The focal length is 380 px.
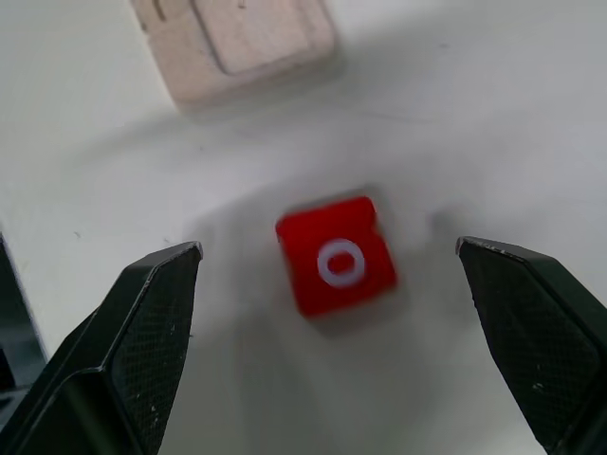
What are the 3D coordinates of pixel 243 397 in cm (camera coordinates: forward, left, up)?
(10.5, 1.6, -4.8)

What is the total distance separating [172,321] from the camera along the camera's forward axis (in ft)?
0.26

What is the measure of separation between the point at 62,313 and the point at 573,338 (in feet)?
0.42

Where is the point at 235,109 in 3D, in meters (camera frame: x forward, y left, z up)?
(0.118, 0.020, 0.037)

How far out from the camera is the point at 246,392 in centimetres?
10.6

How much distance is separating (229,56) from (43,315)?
9.8 centimetres

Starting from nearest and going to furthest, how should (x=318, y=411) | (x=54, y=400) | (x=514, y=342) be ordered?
(x=54, y=400) → (x=514, y=342) → (x=318, y=411)

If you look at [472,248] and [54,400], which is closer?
[54,400]

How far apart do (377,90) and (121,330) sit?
10.4 cm

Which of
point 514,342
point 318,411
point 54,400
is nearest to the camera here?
point 54,400

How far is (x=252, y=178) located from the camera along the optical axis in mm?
117

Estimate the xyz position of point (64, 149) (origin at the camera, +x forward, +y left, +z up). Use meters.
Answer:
(0.117, 0.075, 0.025)

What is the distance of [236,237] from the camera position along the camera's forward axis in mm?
114

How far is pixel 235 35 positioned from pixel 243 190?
48 mm

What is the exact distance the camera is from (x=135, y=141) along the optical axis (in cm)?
11.8

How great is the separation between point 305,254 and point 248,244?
18 millimetres

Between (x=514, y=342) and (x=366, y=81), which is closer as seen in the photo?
(x=514, y=342)

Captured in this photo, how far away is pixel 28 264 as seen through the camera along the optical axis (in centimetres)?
11.4

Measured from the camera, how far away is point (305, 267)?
0.350 ft

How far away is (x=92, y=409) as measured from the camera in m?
0.06

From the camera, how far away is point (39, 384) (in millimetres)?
55

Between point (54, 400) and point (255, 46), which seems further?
point (255, 46)
